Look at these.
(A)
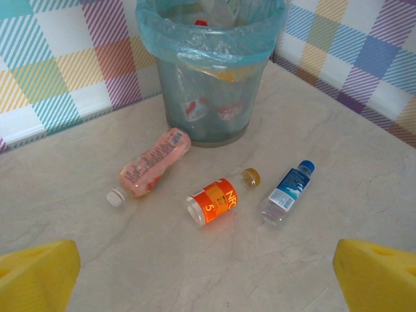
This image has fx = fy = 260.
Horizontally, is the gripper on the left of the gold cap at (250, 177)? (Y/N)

Y

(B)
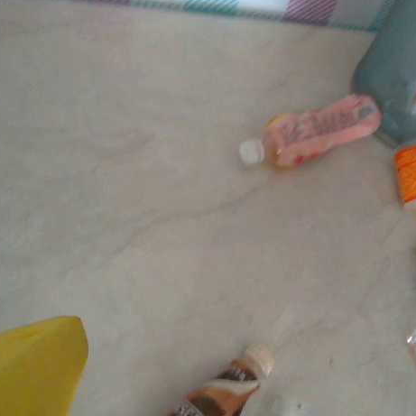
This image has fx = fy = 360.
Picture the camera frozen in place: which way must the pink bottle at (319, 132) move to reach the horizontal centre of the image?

Left

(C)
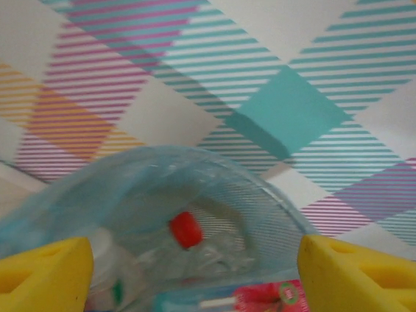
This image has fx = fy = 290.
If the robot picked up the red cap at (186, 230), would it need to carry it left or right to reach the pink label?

Right

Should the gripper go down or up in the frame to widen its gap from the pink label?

Up

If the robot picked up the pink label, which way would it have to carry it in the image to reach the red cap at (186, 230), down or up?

Up

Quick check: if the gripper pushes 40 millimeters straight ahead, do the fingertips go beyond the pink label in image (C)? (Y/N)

N

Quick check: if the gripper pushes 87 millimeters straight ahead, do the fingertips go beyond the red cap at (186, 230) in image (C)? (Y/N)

N

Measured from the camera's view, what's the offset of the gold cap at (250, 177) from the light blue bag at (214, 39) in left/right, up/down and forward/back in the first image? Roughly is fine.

Right by 76 millimeters, down by 214 millimeters, forward by 129 millimeters

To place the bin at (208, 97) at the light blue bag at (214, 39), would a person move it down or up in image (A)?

Up

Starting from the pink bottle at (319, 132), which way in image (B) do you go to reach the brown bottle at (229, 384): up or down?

Down

